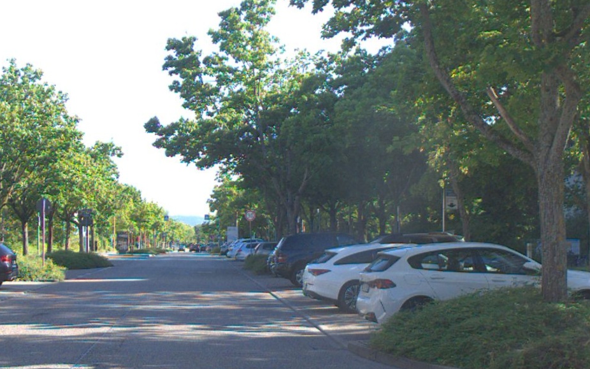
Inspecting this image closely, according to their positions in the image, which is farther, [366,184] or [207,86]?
[366,184]

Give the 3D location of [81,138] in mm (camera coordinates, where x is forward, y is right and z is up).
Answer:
(60163, -12554, 2590)

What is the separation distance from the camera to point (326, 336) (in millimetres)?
17741

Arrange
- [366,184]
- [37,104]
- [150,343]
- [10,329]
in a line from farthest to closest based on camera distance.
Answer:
[366,184]
[37,104]
[10,329]
[150,343]

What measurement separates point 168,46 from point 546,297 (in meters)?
37.0

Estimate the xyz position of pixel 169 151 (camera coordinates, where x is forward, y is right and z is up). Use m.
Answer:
(48.42, -5.94, 1.46)

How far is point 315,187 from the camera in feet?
198

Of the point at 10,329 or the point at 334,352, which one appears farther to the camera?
the point at 10,329

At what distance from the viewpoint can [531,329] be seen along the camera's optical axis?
41.0 ft

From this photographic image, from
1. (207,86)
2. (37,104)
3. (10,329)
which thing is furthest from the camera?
(37,104)

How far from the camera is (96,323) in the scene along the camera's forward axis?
19.6m

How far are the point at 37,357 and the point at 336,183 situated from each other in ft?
150

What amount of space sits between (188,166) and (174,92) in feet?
15.1

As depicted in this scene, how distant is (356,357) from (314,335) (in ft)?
10.8

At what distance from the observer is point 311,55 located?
59.0m

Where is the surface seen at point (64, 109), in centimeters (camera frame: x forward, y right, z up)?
(6209, -1403, 438)

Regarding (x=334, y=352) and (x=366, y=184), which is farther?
(x=366, y=184)

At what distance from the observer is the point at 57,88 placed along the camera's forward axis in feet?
202

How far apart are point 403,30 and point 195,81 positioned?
34.0 m

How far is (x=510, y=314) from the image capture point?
1268 centimetres

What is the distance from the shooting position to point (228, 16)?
161 ft

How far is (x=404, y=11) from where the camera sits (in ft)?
49.2

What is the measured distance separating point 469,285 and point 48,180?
5090 centimetres
